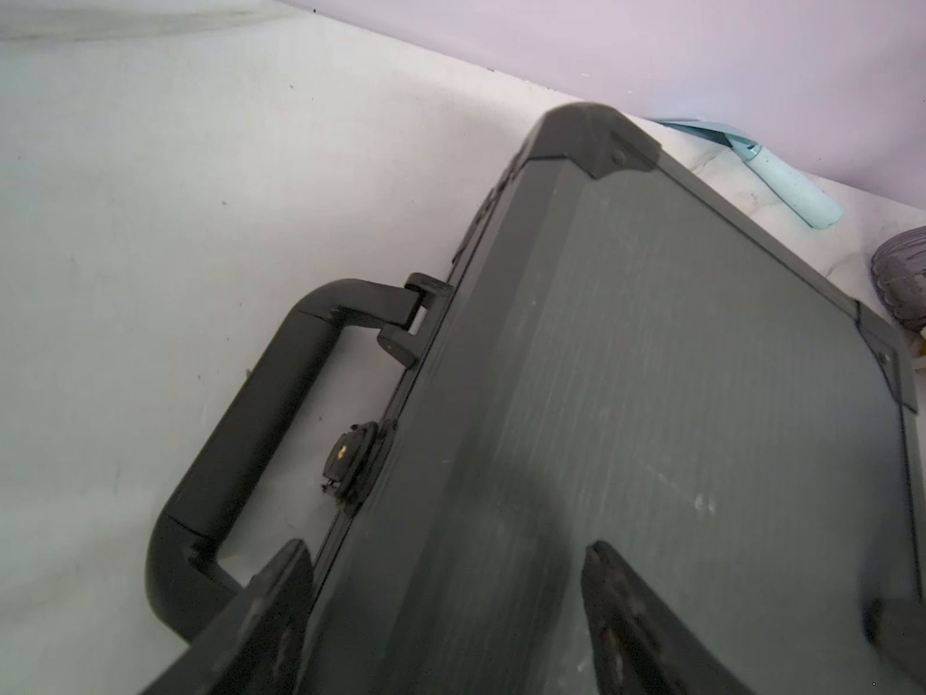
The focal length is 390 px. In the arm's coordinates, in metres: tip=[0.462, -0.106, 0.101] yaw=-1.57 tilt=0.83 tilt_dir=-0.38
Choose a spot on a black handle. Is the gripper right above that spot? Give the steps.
Black handle: at (245, 445)
Spot straight below the gripper: (457, 562)
Offset right in the image ≈ -0.056 m
Offset up in the image ≈ 0.028 m
Image right, in the arm's axes = (cos(yaw), sin(yaw)) = (cos(-1.57), sin(-1.57)) = (0.001, -1.000)
Image up, in the arm's axes = (-sin(yaw), cos(yaw)) = (1.000, 0.001)
Move = offset right × image right + offset up × image up = -0.056 × (0.001, -1.000) + 0.028 × (1.000, 0.001) = (0.028, 0.056) m
Target = tip + move = (0.462, -0.106) + (0.028, 0.056) = (0.490, -0.050) m
Length of the move = √(0.028² + 0.056²) = 0.063 m
Lined up (within 0.02 m)? 0.063 ≥ 0.02, so no
